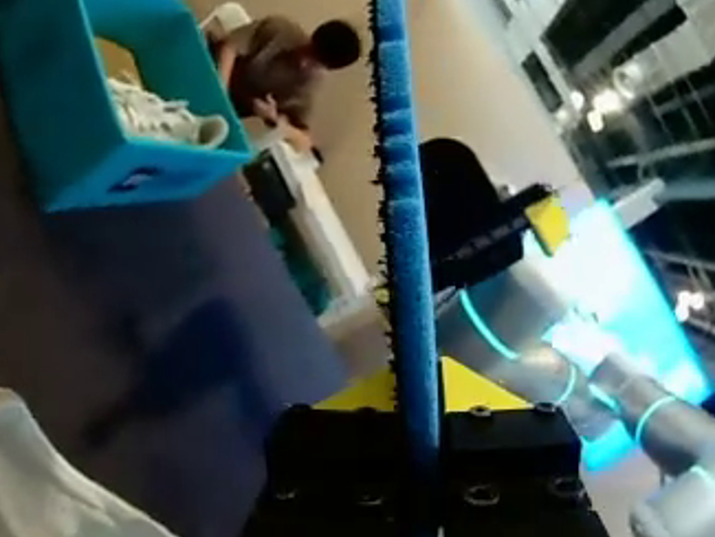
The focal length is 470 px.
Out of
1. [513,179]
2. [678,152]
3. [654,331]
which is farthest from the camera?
[678,152]

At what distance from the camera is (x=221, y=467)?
49.5cm

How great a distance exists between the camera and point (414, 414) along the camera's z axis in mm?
83

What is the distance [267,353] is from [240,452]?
238 mm

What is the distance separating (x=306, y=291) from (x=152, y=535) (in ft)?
5.874

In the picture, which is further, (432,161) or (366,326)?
(366,326)

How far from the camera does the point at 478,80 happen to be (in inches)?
91.27

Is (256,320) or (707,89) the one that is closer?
(256,320)

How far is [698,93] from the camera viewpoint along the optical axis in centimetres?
438.8

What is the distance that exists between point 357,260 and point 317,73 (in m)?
0.854

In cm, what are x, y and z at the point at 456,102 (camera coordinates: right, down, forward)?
(52.4, -88.6, 234.1)

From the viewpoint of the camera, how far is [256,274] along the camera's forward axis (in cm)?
87.8

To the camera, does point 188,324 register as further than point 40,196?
Yes

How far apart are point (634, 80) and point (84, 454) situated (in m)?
6.727

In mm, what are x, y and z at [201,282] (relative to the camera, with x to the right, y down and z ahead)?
(-233, 27, 670)

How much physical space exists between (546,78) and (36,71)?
25.274ft

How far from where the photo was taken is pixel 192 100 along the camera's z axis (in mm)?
709

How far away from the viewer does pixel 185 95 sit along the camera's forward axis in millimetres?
709

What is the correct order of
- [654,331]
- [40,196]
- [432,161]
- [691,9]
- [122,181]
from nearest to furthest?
[432,161] < [40,196] < [122,181] < [654,331] < [691,9]

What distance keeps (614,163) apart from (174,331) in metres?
7.614

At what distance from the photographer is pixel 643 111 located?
5578mm

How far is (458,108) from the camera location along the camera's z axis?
233.6 cm

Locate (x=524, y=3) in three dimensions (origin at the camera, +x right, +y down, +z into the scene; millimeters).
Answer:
(2574, -4127, 6099)
